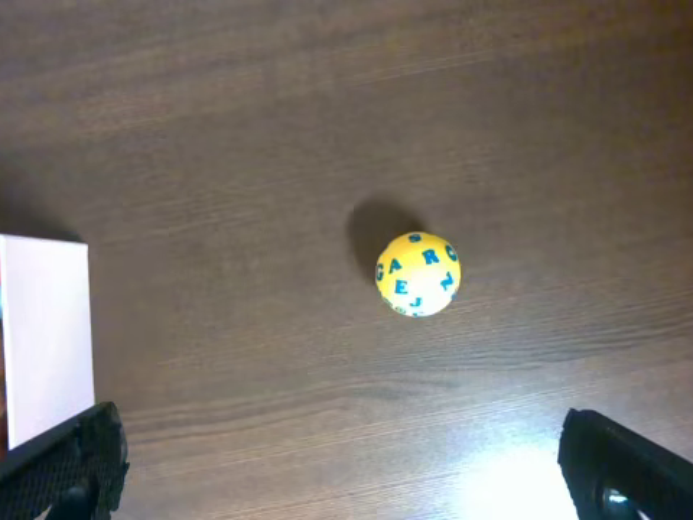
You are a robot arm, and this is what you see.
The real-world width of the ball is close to 2.5 inches.
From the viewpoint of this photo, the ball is 13.5 inches away.
